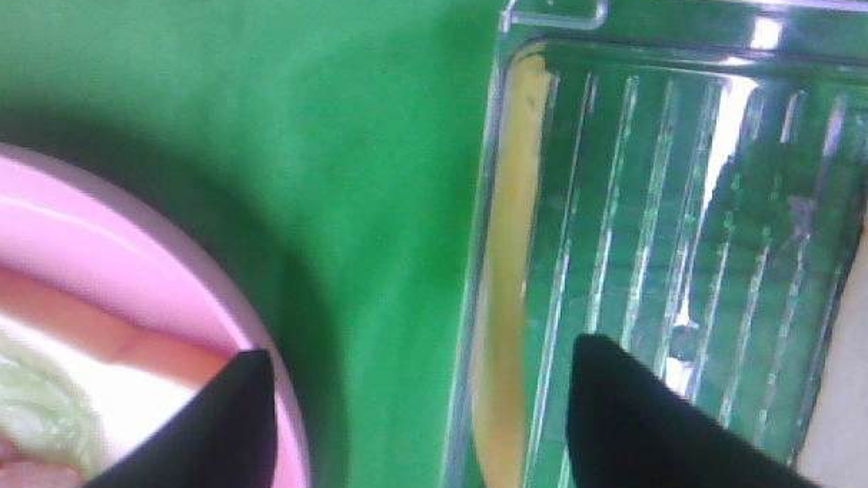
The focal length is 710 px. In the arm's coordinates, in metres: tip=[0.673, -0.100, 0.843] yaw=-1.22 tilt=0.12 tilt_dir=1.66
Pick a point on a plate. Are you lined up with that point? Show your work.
Plate: at (30, 212)
Going straight down, the gripper lands at: (441, 206)
Offset right in the picture ~ -0.123 m
Offset up in the picture ~ -0.004 m
Picture right, in the arm's axes = (cos(yaw), sin(yaw)) = (cos(-1.22), sin(-1.22)) = (0.344, -0.939)
Picture up, in the arm's axes = (-sin(yaw), cos(yaw)) = (0.939, 0.344)
Move = offset right * picture right + offset up * picture up = -0.123 * (0.344, -0.939) + (-0.004) * (0.939, 0.344) = (-0.046, 0.114) m
Target = tip + move = (0.673, -0.100) + (-0.046, 0.114) = (0.627, 0.014) m
Distance to move = sqrt((-0.046)**2 + 0.114**2) = 0.123 m
Lined up (within 0.02 m)? 0.123 >= 0.02, so no
